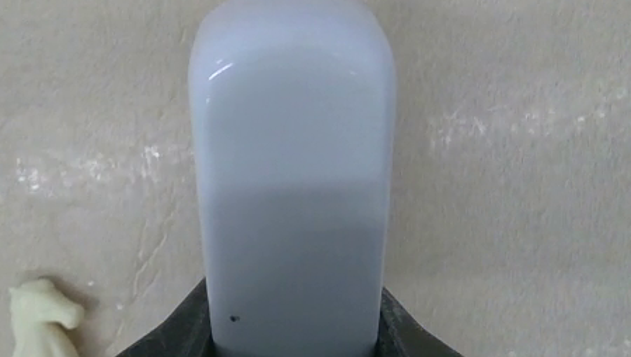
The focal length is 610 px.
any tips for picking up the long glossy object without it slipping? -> Grip it squarely by its long sides.
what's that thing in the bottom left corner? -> It's a small cream-coloured piece that looks like a chess knight.
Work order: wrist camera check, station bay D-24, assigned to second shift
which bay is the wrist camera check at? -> The wrist camera check is at bay D-24.
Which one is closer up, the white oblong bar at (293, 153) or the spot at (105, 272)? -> the white oblong bar at (293, 153)
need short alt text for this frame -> Gripper at a glossy pale object on a grey surface
